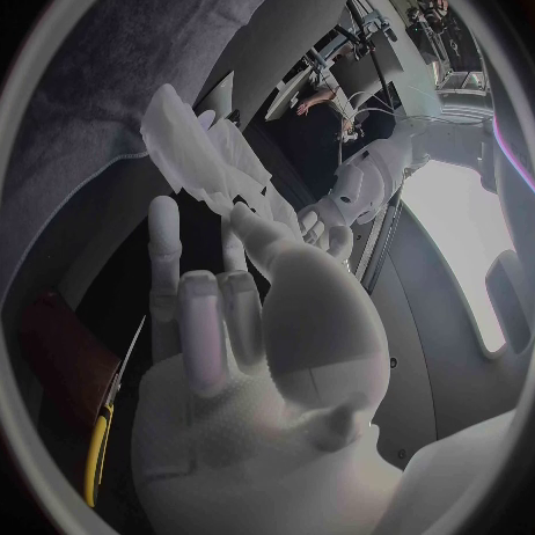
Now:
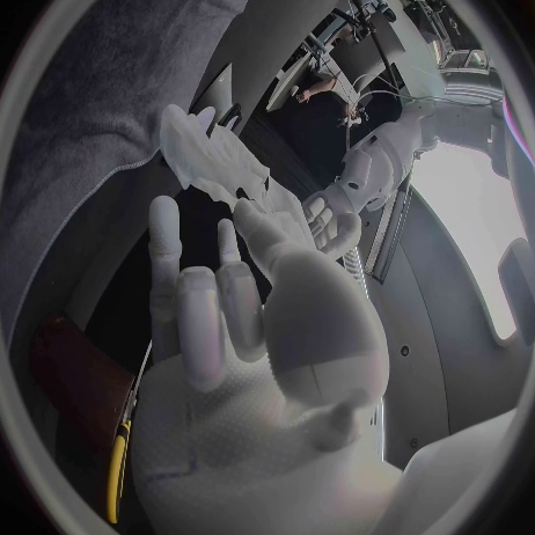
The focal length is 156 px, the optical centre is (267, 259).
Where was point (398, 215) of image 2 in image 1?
[388, 229]
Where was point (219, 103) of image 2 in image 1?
[219, 107]
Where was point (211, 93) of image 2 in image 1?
[212, 97]
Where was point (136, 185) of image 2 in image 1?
[136, 176]
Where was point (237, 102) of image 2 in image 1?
[237, 108]
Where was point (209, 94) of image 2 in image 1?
[210, 98]
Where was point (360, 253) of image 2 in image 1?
[350, 265]
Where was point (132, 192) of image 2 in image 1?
[132, 182]
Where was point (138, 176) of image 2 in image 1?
[139, 167]
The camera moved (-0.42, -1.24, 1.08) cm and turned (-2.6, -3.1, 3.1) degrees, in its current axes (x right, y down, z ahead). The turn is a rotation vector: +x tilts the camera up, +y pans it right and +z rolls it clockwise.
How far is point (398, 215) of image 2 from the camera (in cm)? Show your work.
Match in image 1: (388, 229)
Lens distortion: too large to triangulate
Depth by eye ≈ 53.5 cm
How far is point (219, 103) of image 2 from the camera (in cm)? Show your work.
Match in image 1: (219, 107)
Lens distortion: too large to triangulate
Depth by eye ≈ 23.5 cm
